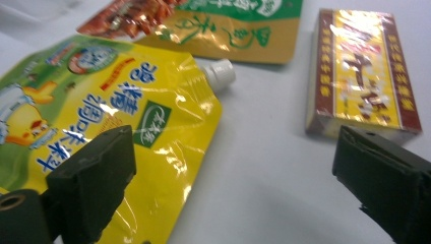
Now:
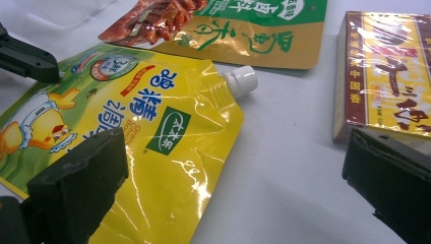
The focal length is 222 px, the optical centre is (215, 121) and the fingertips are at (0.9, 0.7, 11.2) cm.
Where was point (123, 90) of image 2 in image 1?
[103, 84]
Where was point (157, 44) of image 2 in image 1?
[137, 38]
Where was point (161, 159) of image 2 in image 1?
[143, 151]
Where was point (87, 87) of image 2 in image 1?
[65, 81]
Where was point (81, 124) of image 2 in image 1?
[61, 119]
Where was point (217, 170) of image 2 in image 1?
[197, 161]
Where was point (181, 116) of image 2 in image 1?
[162, 110]
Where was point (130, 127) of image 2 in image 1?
[112, 121]
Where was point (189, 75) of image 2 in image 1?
[169, 69]
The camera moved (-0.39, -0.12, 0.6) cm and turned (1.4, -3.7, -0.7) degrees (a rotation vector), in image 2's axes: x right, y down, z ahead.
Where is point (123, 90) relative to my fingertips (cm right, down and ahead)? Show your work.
In image 1: (103, 84)
Lens distortion: small
With the camera's turn undone = (103, 84) rotated by (-1.4, 3.7, 0.7) degrees = (121, 89)
Shift in x = 121 − 123 = -2 px, too small to triangulate
Depth by eye ≈ 16.5 cm
Right of the camera = (x − centre x) × depth / focal length = (123 − 215) × 16.5 / 222 = -6.8 cm
Down from the camera = (y − centre y) × depth / focal length = (90 − 121) × 16.5 / 222 = -2.3 cm
Offset = (right, down, depth) − fingertips = (-6.8, -2.3, 16.5) − (0.9, 0.7, 11.2) = (-7.7, -3.0, 5.3) cm
Between the fingers? no
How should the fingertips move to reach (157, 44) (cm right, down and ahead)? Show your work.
In image 1: (137, 38)
Lens distortion: small
With the camera's turn undone = (137, 38) rotated by (-1.4, 3.7, 0.7) degrees = (154, 45)
Shift in x = 154 − 157 = -3 px, too small to triangulate
Depth by eye ≈ 22.9 cm
Right of the camera ≈ -6.0 cm
Down from the camera ≈ -8.1 cm
Offset = (right, down, depth) − fingertips = (-6.0, -8.1, 22.9) − (0.9, 0.7, 11.2) = (-6.9, -8.8, 11.7) cm
Between the fingers? no
